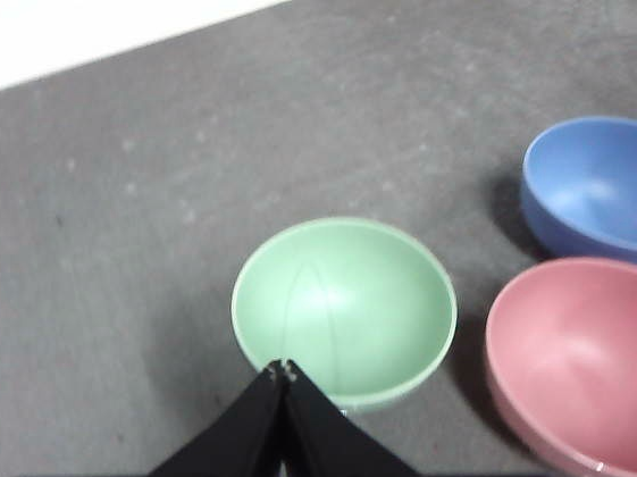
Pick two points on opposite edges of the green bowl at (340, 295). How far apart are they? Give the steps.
Physical size ≈ 14.9 cm
Edges: (245, 263), (445, 352)
Size in the image = √((445 - 245)² + (352 - 263)²) = 219 px
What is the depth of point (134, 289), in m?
0.462
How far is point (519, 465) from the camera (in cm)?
34.7
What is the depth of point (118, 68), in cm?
69.2
